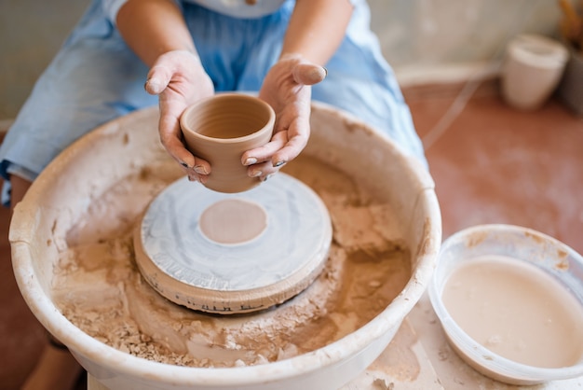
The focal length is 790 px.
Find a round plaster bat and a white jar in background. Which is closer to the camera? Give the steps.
Round plaster bat: pixel (233, 243), depth ≈ 99.4 cm
White jar in background: pixel (532, 70), depth ≈ 182.5 cm
Comparison: 99.4 < 182.5
Closer: round plaster bat
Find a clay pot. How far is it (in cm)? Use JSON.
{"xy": [227, 136], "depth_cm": 100.5}
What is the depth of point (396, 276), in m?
1.032
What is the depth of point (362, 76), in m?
1.218
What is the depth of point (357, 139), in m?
1.141
